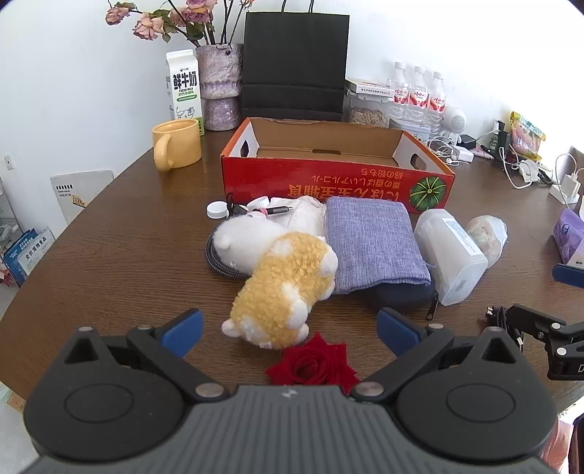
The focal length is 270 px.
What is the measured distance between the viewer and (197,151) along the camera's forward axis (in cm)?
48.3

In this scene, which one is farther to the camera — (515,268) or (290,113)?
(290,113)

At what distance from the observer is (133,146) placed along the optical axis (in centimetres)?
79.4

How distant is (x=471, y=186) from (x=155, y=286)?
59.6cm

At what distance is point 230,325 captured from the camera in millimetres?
191

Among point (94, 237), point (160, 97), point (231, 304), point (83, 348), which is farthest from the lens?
point (160, 97)

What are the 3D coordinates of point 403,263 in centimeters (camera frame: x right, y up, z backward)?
(9.7, -1.7, -22.1)

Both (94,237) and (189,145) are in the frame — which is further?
(189,145)

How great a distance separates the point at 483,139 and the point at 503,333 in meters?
0.924

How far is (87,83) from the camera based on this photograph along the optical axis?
2.063 ft

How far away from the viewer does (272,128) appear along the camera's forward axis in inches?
20.09

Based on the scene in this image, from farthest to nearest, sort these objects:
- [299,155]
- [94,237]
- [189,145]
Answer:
[299,155] > [189,145] > [94,237]

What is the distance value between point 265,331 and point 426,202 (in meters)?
0.305

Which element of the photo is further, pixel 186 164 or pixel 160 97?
pixel 160 97

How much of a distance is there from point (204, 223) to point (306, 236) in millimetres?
166

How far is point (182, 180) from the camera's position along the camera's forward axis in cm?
43.2

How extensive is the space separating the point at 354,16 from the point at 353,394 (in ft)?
2.699

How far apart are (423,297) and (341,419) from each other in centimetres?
20.0

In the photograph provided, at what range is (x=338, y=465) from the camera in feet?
0.120

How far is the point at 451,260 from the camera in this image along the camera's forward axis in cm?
21.9

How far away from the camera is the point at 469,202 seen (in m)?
0.422

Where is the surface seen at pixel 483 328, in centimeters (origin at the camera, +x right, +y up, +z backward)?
(19.6, -8.6, -21.6)

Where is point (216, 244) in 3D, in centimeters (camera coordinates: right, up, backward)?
(-6.5, -0.1, -23.2)
